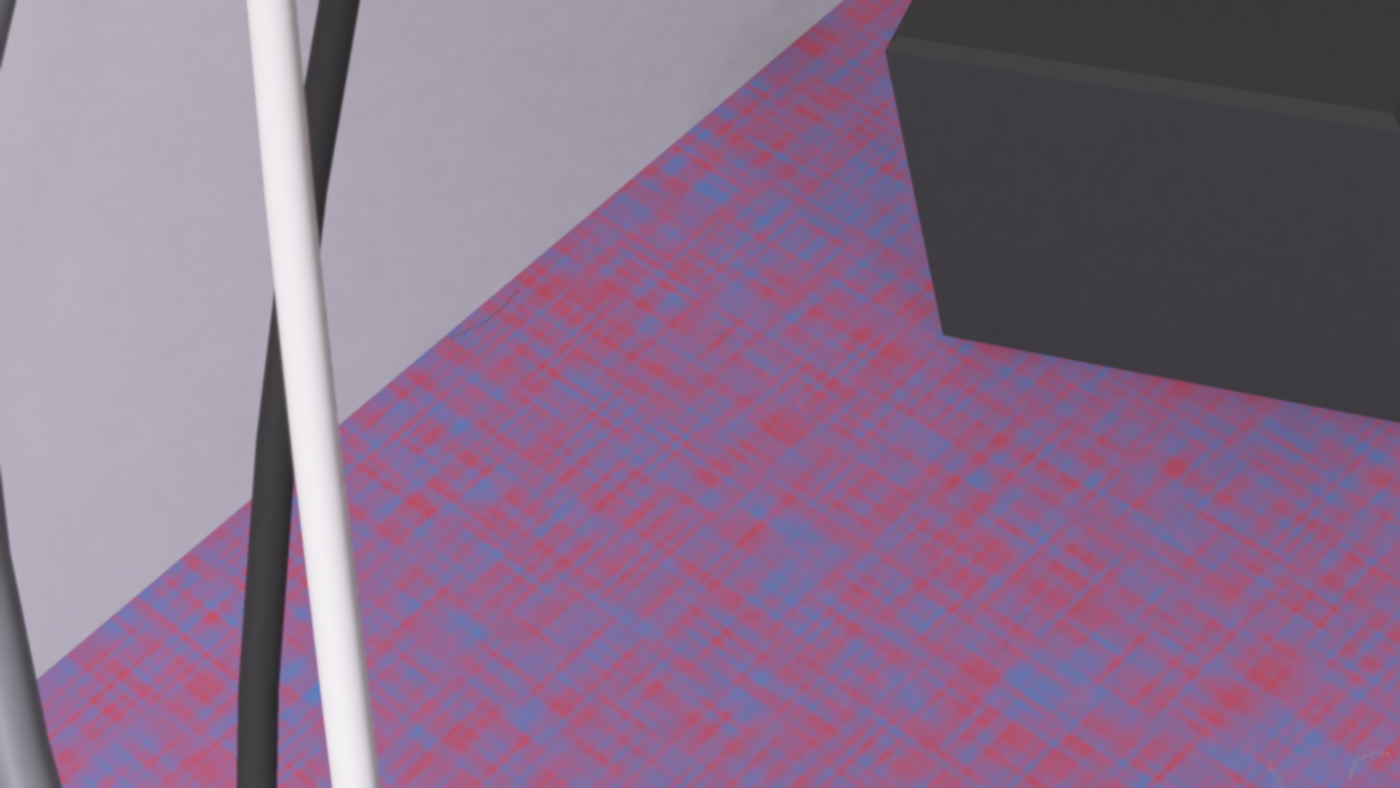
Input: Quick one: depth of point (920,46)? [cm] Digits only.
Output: 59.6
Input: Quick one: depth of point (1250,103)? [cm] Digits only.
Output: 57.3
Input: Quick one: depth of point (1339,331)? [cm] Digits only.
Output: 60.6
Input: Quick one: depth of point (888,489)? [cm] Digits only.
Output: 63.3
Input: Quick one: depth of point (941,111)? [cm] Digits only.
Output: 60.5
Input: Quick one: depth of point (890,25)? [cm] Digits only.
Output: 71.4
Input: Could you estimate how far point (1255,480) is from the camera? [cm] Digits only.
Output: 61.8
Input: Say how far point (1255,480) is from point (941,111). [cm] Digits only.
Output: 8.6
